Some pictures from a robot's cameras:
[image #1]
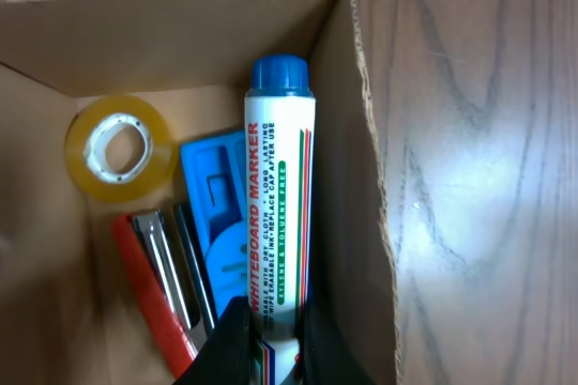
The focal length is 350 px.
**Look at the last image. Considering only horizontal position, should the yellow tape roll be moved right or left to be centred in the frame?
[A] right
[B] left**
[A]

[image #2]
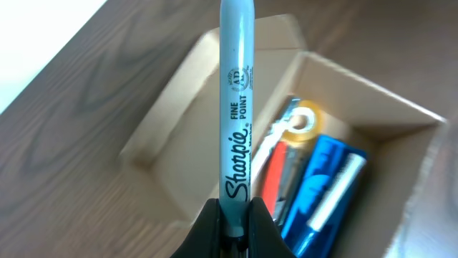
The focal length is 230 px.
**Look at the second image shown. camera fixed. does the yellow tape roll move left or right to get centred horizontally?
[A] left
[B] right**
[A]

